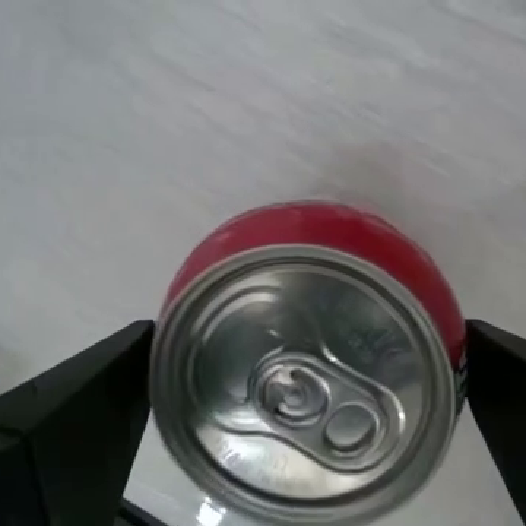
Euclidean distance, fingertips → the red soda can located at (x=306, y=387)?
It's 2.1 centimeters.
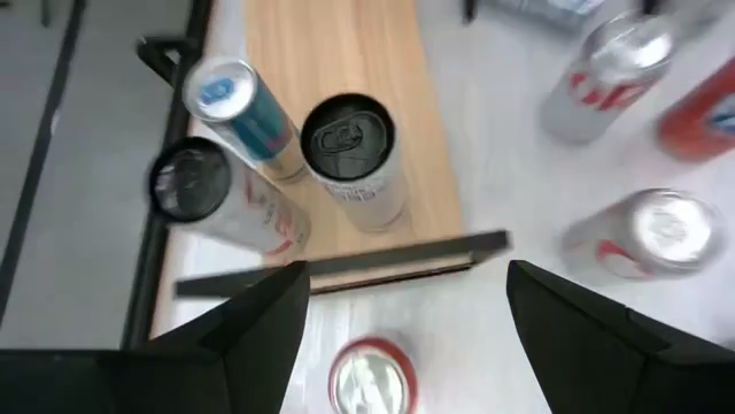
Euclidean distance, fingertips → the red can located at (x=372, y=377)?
It's 16.1 centimeters.
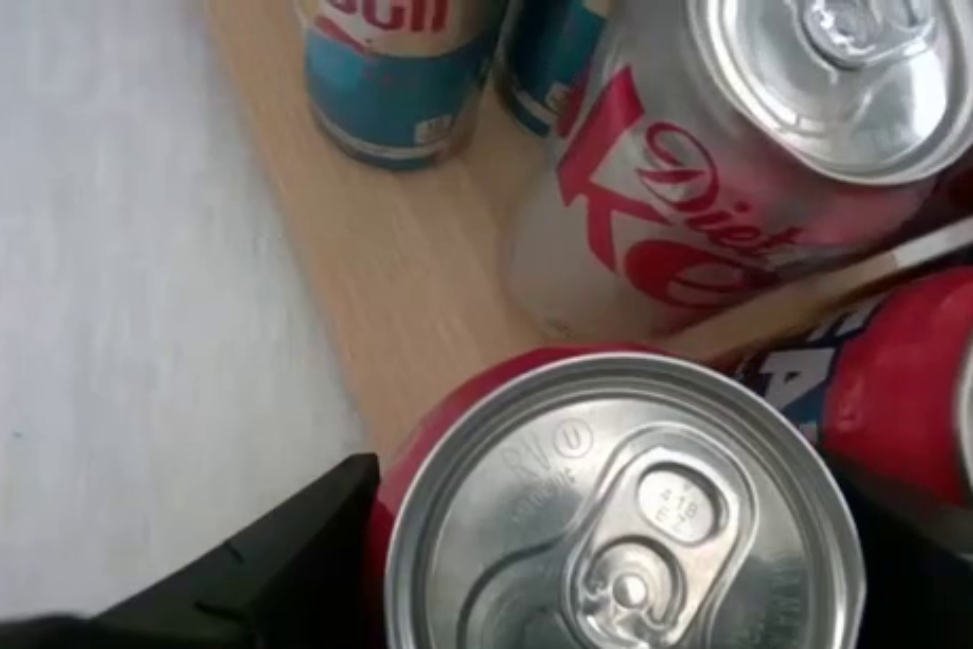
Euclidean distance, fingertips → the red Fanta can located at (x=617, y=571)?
It's 3.2 centimeters.
